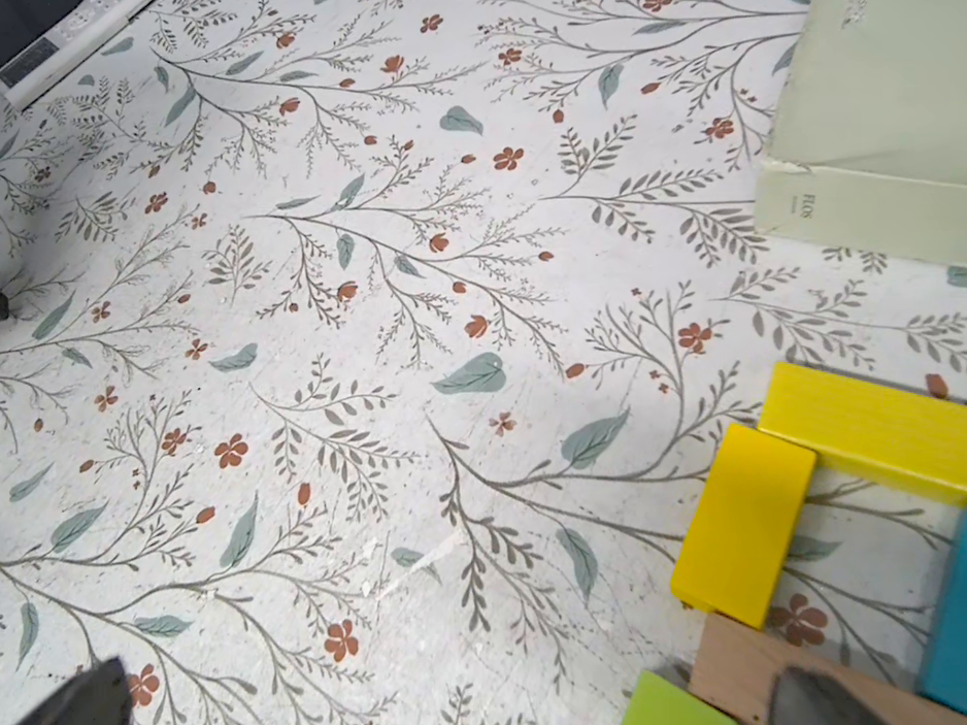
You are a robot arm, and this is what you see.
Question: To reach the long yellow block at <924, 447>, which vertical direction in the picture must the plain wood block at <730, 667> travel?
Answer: up

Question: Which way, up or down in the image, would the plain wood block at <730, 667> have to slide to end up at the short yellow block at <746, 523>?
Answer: up

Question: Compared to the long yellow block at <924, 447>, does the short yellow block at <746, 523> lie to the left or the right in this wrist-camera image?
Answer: left

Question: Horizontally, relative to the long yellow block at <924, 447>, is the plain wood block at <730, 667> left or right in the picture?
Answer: left

